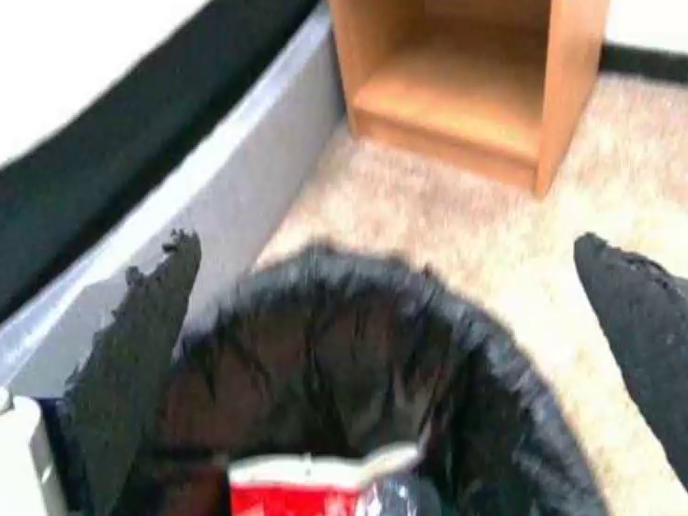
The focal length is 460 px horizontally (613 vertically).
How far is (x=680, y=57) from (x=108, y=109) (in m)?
0.944

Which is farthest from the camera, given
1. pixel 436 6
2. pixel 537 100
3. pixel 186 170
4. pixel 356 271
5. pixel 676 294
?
pixel 436 6

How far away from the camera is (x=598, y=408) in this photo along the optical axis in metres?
0.548

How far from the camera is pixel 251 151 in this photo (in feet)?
2.407

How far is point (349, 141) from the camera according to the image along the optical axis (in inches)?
36.77

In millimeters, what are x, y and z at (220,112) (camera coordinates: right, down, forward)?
(-193, -171, 714)

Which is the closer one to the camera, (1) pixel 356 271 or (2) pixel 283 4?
(1) pixel 356 271

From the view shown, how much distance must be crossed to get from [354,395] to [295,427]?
0.167ft

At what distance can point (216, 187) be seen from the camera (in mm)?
688

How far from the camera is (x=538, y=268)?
67.7 centimetres

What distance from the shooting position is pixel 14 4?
45.9cm

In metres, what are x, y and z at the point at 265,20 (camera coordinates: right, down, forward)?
(-0.130, -0.297, 0.754)

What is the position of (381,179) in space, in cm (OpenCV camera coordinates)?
(7.1, -11.1, 85.3)

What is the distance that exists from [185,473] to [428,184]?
60.9cm

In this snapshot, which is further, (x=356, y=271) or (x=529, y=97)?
(x=529, y=97)

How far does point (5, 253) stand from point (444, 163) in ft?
2.208

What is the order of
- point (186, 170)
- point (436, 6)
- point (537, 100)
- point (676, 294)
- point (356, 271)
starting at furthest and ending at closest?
point (436, 6) > point (537, 100) > point (186, 170) > point (356, 271) > point (676, 294)

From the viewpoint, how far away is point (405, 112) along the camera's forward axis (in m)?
0.845

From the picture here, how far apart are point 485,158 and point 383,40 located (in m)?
0.296

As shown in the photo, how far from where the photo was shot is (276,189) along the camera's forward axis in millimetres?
806

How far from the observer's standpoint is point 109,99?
578mm
